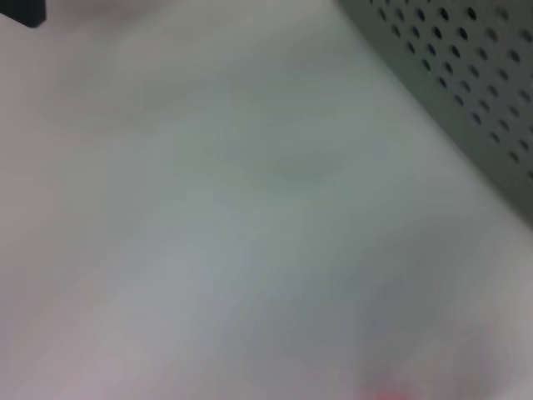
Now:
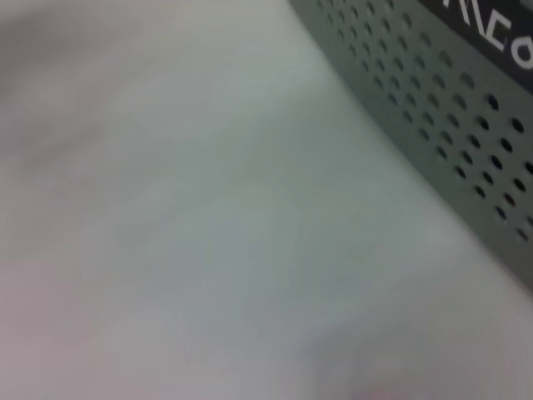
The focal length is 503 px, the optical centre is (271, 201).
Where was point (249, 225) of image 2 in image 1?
[215, 91]
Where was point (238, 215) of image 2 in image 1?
[205, 82]
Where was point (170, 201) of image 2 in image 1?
[144, 70]
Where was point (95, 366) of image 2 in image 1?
[82, 206]
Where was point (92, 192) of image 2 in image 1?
[73, 62]
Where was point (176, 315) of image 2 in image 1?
[151, 165]
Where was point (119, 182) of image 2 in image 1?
[97, 52]
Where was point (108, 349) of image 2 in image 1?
[93, 193]
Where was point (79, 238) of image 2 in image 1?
[63, 102]
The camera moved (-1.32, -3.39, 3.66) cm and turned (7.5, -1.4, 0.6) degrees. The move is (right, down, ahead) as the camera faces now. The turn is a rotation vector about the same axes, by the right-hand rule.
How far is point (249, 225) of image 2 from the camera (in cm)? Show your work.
Match in image 1: (215, 91)
Lens distortion: small
With the camera's turn undone = (215, 91) rotated by (-7.5, 1.4, -0.6) degrees = (228, 159)
Parallax in y = 159 - 225 = -66 px
Pixels from centre = 159 - 201 = -42 px
Depth = (focal length * move down - pixels from centre * move ahead) / parallax = (503 * (-3.39) - (-42) * 3.66) / (-66) = (-1705.17 - (-153.72)) / (-66) = -1551.45 / (-66) = 23.5 cm
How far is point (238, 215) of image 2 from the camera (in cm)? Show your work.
Match in image 1: (205, 82)
Lens distortion: small
With the camera's turn undone = (205, 82) rotated by (-7.5, 1.4, -0.6) degrees = (218, 151)
Parallax in y = 151 - 215 = -64 px
Pixels from centre = 151 - 201 = -50 px
Depth = (focal length * move down - pixels from centre * move ahead) / parallax = (503 * (-3.39) - (-50) * 3.66) / (-64) = (-1705.17 - (-183)) / (-64) = -1522.17 / (-64) = 23.8 cm
